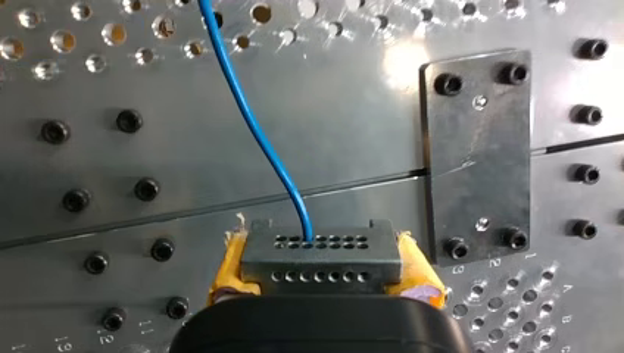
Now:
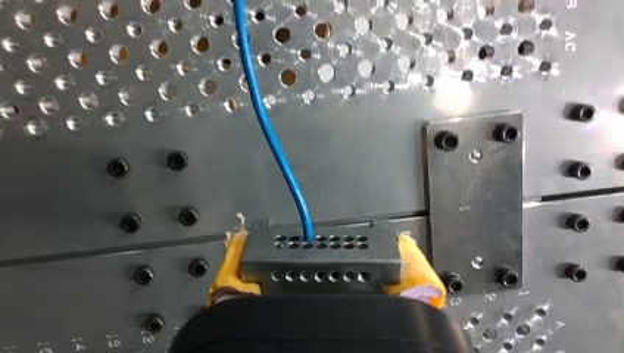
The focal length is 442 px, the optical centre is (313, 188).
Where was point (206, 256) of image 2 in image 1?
[171, 236]
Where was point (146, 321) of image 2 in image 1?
[103, 318]
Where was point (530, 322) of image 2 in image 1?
[537, 287]
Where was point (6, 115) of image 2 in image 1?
out of view
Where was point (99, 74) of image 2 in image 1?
[22, 14]
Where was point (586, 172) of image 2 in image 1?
[597, 117]
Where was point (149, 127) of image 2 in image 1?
[91, 80]
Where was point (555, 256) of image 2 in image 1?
[563, 213]
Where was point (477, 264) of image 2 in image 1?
[481, 226]
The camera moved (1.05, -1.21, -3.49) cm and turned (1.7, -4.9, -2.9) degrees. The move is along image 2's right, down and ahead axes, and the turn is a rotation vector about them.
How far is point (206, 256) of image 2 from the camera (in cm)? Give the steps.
Match in image 1: (171, 236)
Lens distortion: small
With the camera's turn undone = (171, 236) rotated by (-1.7, 4.9, 2.9) degrees = (209, 242)
Shift in y = 242 − 256 = -14 px
Pixels from centre = 242 − 188 = 54 px
Depth = (focal length × move down − pixels from centre × move ahead) / shift = (442 × (-1.21) − 54 × (-3.49)) / (-14) = (-534.82 − (-188.46)) / (-14) = -346.36 / (-14) = 24.7 cm
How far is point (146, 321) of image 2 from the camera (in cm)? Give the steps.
Match in image 1: (103, 318)
Lens distortion: small
With the camera's turn undone = (103, 318) rotated by (-1.7, 4.9, 2.9) degrees = (140, 318)
Shift in x = 140 − 146 = -6 px, too small to triangulate
Depth ≈ 25.5 cm
